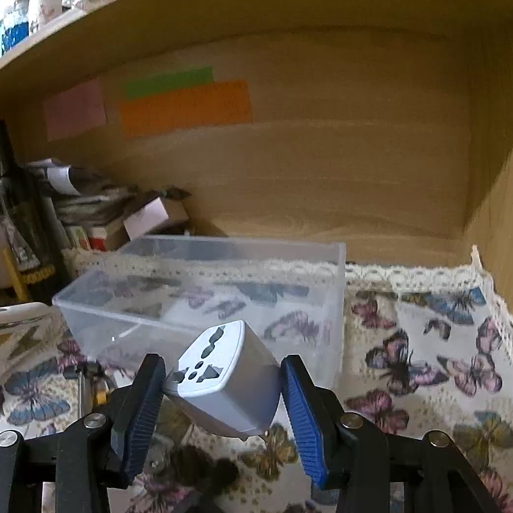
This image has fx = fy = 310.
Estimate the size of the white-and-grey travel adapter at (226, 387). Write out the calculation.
Actual span ≈ 3.9 cm
Edges: (193, 421), (267, 348)
Span in pixels = √((267 − 193)² + (421 − 348)²) = 104 px
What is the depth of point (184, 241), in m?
0.361
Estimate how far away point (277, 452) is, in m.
0.193
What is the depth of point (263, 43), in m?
0.298
